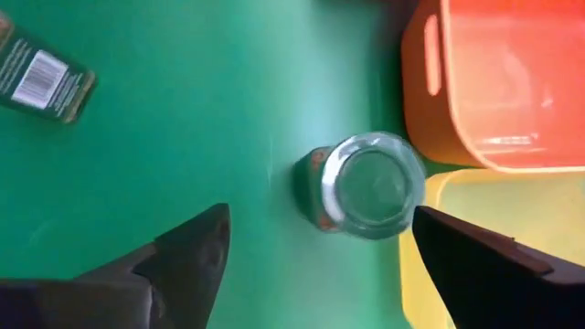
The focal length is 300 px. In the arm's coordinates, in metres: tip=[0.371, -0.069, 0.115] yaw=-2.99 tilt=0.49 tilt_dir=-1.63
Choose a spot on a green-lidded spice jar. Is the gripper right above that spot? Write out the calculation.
Green-lidded spice jar: at (360, 176)
Spot straight below the gripper: (293, 210)
Gap right in the image ≈ 0.016 m
Gap up in the image ≈ 0.016 m
Image right, in the arm's axes = (cos(yaw), sin(yaw)) = (cos(-2.99), sin(-2.99)) = (-0.989, -0.151)
Image up, in the arm's axes = (-sin(yaw), cos(yaw)) = (0.151, -0.989)
Move = gap right · image right + gap up · image up = 0.016 · (-0.989, -0.151) + 0.016 · (0.151, -0.989) = (-0.013, -0.018) m
New position = tip + move = (0.371, -0.069) + (-0.013, -0.018) = (0.358, -0.087) m
Distance to move = √((-0.013)² + (-0.018)²) = 0.022 m
Lined up (within 0.02 m)? 0.022 ≥ 0.02, so no
